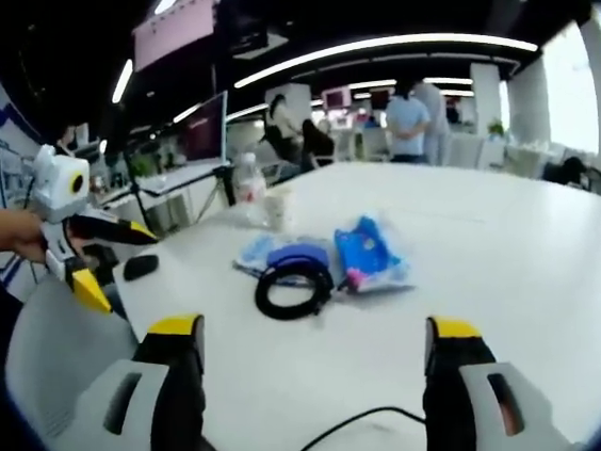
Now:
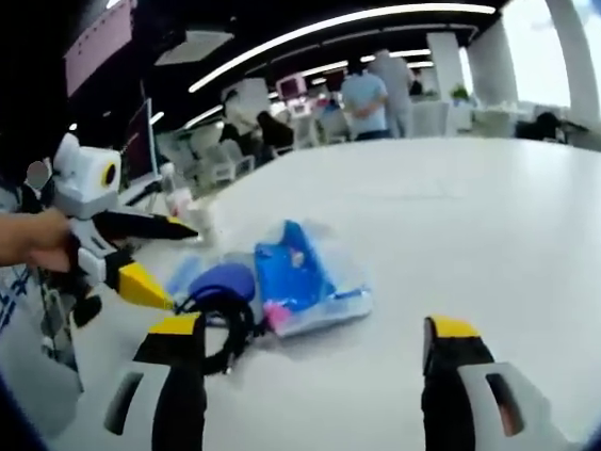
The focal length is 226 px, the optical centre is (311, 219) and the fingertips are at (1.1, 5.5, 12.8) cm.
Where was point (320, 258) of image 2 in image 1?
[387, 243]
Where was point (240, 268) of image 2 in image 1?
[314, 247]
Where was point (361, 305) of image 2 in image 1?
[411, 279]
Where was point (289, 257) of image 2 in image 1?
[361, 241]
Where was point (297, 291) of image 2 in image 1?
[370, 263]
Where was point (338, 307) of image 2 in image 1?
[400, 274]
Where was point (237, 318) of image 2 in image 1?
[319, 279]
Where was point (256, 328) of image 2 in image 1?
[337, 286]
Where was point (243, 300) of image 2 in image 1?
[324, 267]
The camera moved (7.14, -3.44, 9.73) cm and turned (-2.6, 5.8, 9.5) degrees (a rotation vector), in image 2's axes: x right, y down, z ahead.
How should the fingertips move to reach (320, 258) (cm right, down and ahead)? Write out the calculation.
In image 1: (387, 243)
Lens distortion: too large to triangulate
Estimated depth ≈ 22.4 cm
Right of the camera = (x - centre x) * depth / focal length = (320 - 311) * 22.4 / 226 = 0.9 cm
Down from the camera = (y - centre y) * depth / focal length = (258 - 219) * 22.4 / 226 = 3.9 cm
Offset = (right, down, depth) - fingertips = (0.9, 3.9, 22.4) - (1.1, 5.5, 12.8) = (-0.2, -1.6, 9.6) cm
Between the fingers? no
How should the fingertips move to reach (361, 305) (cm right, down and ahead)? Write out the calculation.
In image 1: (411, 279)
Lens distortion: small
Corrected for the turn = (411, 279) rotated by (2.6, -5.8, -9.5) degrees = (391, 251)
Parallax in y = 251 - 305 = -54 px
Pixels from centre = 251 - 219 = 32 px
Depth = (focal length * move down - pixels from centre * move ahead) / parallax = (226 * (-3.44) - 32 * 9.73) / (-54) = (-777.44 - 311.36) / (-54) = -1088.8 / (-54) = 20.2 cm
Right of the camera ≈ 4.9 cm
Down from the camera ≈ 8.3 cm
Offset = (right, down, depth) - fingertips = (4.9, 8.3, 20.2) - (1.1, 5.5, 12.8) = (3.8, 2.8, 7.4) cm
Between the fingers? no
